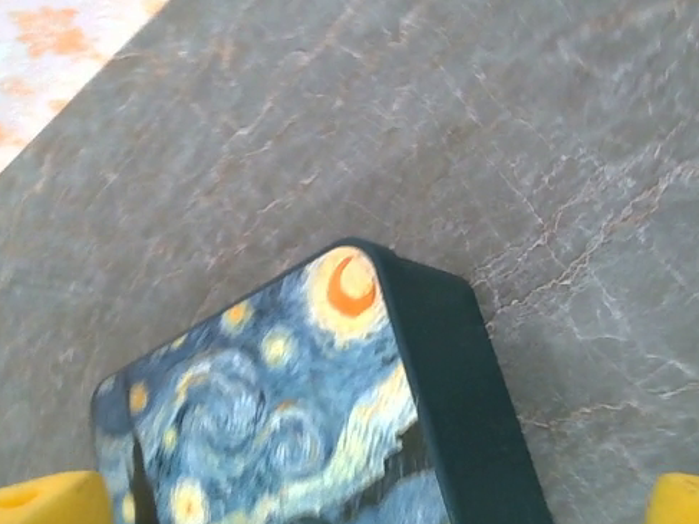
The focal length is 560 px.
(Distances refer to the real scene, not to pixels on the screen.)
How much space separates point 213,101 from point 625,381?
0.297 metres

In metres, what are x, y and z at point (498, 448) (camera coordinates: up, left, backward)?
(-0.066, -0.052, -0.192)

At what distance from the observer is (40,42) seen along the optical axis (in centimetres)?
45.7

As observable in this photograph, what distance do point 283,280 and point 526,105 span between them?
12.9 centimetres

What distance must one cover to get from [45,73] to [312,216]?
0.324 metres

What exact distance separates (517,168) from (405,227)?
0.058 metres

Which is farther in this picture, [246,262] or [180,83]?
[180,83]

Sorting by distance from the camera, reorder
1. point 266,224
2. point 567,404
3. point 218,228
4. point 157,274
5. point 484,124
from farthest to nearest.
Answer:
point 157,274, point 218,228, point 266,224, point 484,124, point 567,404

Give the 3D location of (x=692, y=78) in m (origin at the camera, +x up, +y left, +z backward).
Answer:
(0.067, -0.125, -0.201)

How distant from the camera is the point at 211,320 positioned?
0.223 metres

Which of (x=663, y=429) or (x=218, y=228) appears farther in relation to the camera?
(x=218, y=228)

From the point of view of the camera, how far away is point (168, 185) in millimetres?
389

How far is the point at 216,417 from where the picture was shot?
214 mm

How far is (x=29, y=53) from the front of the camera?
0.465 meters

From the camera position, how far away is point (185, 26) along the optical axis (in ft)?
1.338

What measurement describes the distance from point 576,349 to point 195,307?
0.754ft

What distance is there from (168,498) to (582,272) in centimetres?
18.7

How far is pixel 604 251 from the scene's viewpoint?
0.209 metres

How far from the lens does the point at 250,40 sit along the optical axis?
361 mm

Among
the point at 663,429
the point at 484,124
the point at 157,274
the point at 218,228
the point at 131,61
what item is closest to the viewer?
the point at 663,429

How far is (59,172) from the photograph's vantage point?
0.489 metres

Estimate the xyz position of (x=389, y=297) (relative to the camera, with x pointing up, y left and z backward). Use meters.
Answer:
(-0.011, -0.013, -0.176)

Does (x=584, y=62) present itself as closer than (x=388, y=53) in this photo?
Yes
